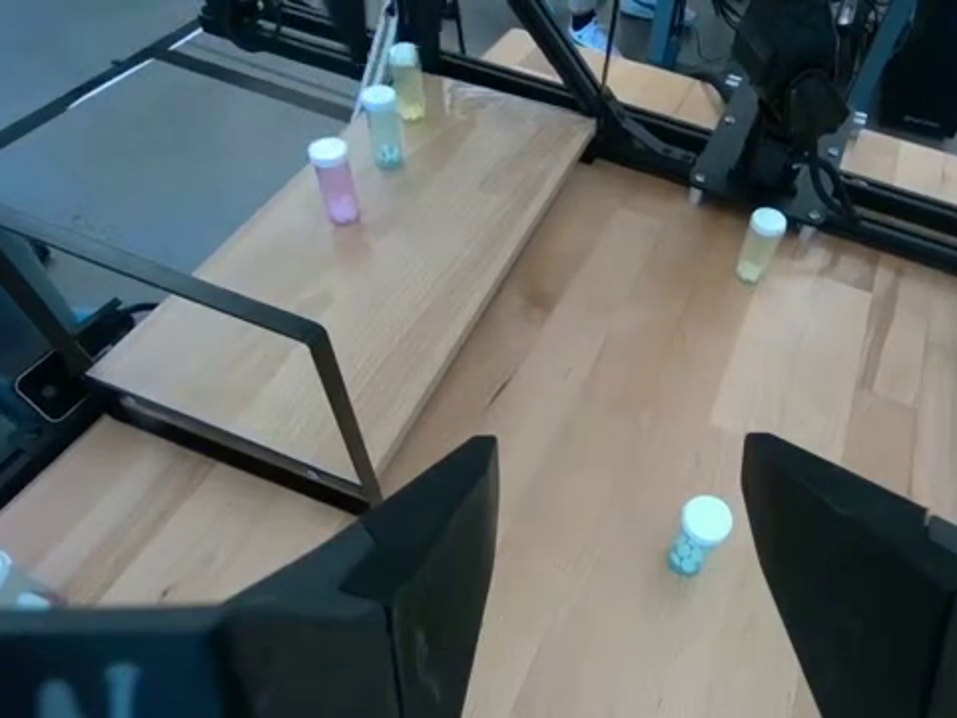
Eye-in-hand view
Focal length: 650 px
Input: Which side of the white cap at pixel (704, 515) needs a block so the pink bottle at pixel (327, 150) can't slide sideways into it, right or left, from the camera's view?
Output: left
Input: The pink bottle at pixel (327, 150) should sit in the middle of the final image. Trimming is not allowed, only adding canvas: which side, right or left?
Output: left
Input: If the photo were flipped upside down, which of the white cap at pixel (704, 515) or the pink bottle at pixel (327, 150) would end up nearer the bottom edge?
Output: the pink bottle
